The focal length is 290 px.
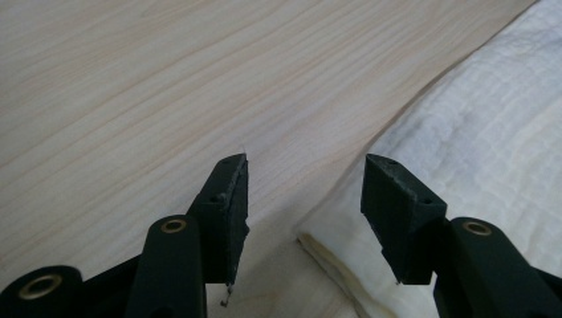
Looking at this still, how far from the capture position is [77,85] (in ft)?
0.538

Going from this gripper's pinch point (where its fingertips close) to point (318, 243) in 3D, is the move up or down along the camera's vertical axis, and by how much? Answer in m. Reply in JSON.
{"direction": "down", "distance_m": 0.029}

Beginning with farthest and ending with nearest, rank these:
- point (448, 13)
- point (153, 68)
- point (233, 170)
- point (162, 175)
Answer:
point (448, 13) → point (153, 68) → point (162, 175) → point (233, 170)

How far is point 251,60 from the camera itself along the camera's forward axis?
6.79 inches

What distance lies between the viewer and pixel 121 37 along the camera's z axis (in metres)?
0.181

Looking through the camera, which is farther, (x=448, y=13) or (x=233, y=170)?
(x=448, y=13)

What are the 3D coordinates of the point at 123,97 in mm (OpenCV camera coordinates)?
(-88, -35, 160)

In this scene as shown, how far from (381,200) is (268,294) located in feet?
0.206

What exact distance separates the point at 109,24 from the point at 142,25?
2.2 cm

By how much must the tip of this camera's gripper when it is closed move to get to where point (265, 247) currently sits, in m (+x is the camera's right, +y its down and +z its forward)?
(-0.016, 0.031, 0.011)

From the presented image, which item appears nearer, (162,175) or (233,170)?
(233,170)

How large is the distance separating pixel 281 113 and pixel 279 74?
0.027 m

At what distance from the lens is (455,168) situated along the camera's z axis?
141 mm

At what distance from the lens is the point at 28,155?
144 mm

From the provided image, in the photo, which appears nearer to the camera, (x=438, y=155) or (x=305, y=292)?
(x=305, y=292)

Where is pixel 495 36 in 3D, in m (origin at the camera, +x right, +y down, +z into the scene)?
(0.136, -0.078, 0.181)

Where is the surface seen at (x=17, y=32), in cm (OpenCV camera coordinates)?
(-16.8, -8.1, 18.3)

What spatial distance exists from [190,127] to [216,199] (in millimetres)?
87

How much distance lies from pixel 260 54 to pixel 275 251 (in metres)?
0.115

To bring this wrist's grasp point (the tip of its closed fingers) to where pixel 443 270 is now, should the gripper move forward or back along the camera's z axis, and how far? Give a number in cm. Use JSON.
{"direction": "back", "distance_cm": 4.6}

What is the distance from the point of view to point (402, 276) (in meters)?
0.076

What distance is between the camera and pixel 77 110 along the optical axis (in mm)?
156

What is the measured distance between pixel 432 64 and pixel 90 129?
197 millimetres

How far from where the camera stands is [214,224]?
71 mm

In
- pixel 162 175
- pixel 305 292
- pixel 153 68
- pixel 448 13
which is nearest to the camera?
pixel 305 292

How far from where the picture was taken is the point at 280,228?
0.129m

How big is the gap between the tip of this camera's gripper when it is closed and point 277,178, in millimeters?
28
